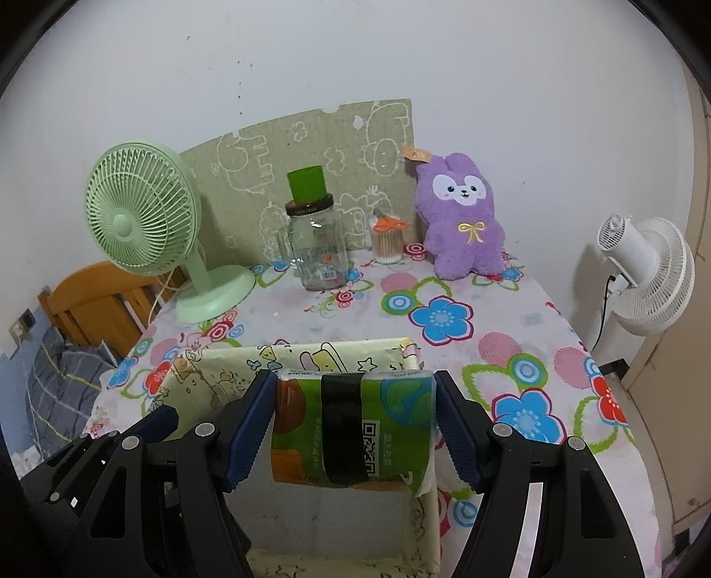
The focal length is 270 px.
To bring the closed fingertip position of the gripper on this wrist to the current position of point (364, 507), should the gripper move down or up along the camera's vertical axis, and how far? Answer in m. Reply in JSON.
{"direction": "down", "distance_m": 0.117}

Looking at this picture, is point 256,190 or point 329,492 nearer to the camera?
point 329,492

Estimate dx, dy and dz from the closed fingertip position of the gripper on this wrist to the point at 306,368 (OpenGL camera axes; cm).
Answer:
(-3.5, -1.0, -6.6)

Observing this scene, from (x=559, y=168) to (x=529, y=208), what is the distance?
0.406 feet

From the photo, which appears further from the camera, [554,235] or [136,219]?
[554,235]

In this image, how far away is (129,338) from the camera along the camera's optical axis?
67.9cm

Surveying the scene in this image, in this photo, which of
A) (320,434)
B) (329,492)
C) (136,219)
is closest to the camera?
(320,434)

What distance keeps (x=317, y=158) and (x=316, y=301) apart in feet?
0.855

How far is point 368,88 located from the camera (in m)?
0.361

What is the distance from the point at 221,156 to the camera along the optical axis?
0.428 metres

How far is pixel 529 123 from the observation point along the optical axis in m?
0.364

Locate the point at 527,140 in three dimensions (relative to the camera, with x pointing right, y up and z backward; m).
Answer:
(0.345, 0.324, -0.387)

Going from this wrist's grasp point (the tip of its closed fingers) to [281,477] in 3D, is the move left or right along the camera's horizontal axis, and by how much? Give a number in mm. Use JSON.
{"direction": "left", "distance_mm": 35}

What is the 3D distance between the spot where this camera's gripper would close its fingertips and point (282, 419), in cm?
4.0

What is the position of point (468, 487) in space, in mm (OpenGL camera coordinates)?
(91, -145, -167)

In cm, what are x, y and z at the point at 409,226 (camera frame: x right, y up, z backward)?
(11.0, 15.3, -51.5)

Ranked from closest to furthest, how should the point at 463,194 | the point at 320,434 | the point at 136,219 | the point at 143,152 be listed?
the point at 320,434 → the point at 143,152 → the point at 136,219 → the point at 463,194

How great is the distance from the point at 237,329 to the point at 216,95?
1.433 ft

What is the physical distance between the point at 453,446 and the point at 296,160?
49.5 cm

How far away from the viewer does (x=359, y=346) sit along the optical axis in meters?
0.185

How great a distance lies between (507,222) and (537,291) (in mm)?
220

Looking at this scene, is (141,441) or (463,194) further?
(463,194)

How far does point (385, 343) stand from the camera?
0.182 m

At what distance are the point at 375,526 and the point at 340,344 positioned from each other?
0.141 m

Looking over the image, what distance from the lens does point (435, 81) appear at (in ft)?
1.128

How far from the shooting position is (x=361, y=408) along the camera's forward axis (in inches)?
3.98

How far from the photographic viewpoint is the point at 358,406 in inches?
4.00
